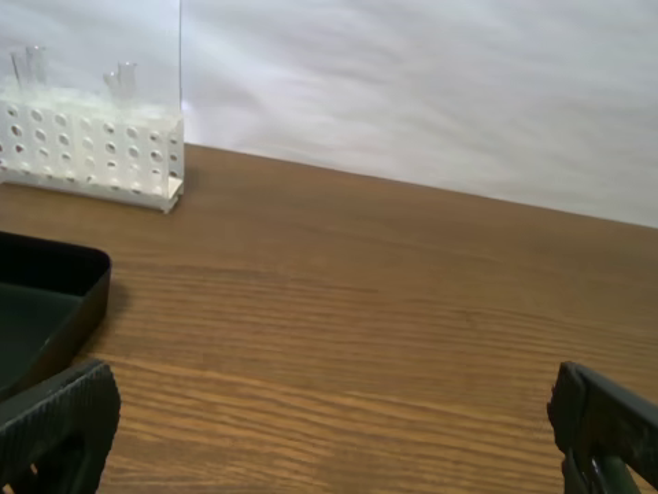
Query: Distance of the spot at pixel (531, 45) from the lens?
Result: Around 20.9 inches
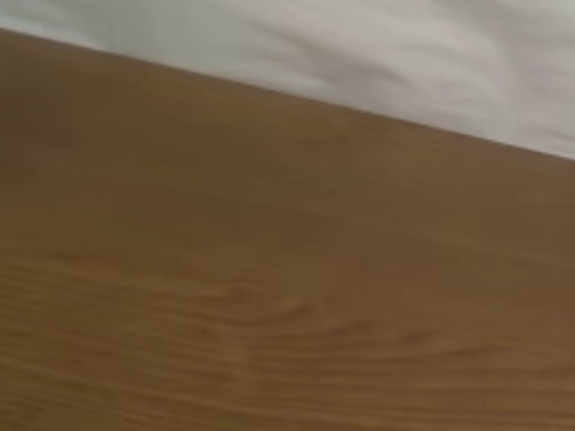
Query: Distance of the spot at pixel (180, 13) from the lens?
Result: Around 24.9 inches
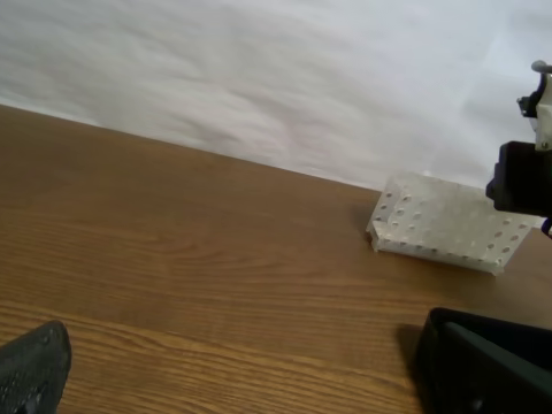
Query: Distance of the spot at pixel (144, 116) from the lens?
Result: Around 23.6 inches
